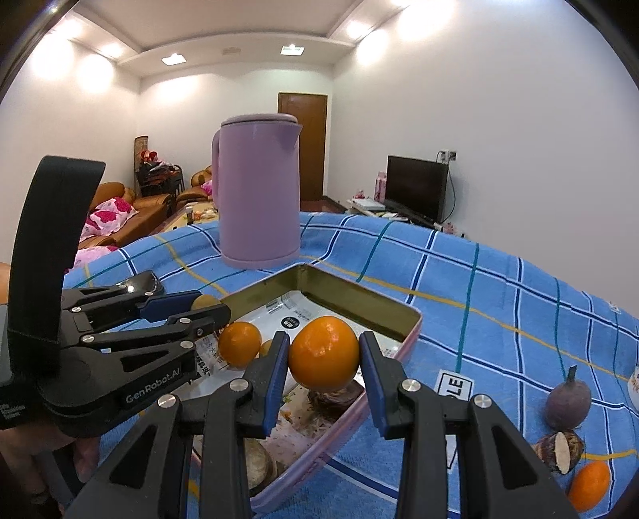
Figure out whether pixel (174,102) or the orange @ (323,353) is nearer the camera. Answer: The orange @ (323,353).
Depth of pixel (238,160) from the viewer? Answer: 29.7 cm.
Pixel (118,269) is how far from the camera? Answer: 29.2 cm.
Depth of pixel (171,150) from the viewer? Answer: 327.6 cm.
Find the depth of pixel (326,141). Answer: 399.4 cm.
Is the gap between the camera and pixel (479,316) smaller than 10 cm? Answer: Nope.
